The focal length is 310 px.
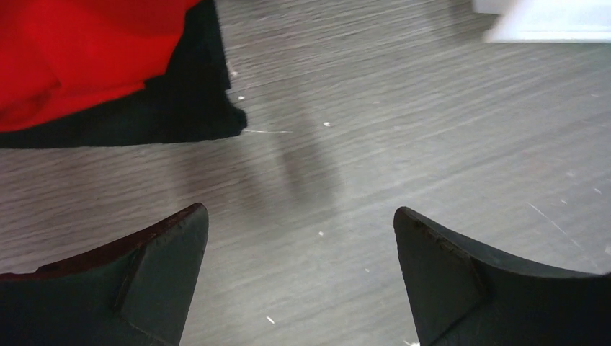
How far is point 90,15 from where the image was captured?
11.6 cm

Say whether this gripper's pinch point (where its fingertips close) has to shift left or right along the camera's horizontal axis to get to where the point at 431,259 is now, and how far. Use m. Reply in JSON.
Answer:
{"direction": "right", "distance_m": 0.045}

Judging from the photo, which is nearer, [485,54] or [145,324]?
[145,324]

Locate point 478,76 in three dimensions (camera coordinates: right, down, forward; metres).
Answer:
(0.123, -0.070, 0.219)

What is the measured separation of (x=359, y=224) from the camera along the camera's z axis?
0.22 metres

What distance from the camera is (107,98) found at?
0.15 m

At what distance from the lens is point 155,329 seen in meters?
0.10

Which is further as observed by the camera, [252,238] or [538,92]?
[538,92]

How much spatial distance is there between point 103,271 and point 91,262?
11 mm

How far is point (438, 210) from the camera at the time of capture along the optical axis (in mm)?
228

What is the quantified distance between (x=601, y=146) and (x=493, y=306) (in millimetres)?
271

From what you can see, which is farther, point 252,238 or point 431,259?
point 252,238

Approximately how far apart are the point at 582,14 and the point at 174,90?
237mm

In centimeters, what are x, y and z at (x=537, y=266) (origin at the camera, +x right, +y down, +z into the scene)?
(5.9, 2.3, 7.9)

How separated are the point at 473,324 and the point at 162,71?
0.16m

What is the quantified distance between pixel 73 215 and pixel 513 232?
30.7cm

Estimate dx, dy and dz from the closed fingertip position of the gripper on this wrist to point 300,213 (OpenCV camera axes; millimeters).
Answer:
(-1, 7, 57)

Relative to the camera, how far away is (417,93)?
0.694 feet

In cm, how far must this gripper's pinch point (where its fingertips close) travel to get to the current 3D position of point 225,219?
6.9

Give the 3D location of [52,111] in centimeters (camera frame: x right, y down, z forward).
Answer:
(-12.4, -3.1, 15.2)

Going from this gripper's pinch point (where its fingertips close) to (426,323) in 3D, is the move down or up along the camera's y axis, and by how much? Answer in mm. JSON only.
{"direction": "down", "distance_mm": 35}

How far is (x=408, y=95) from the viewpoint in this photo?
8.29 inches

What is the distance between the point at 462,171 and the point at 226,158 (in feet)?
0.55

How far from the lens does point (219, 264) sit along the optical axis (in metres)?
0.20

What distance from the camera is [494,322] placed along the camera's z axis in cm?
7.1

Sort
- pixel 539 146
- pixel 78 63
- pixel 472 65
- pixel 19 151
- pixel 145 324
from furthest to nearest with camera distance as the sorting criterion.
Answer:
pixel 539 146, pixel 472 65, pixel 19 151, pixel 78 63, pixel 145 324

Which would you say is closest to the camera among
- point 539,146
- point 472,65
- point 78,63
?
point 78,63
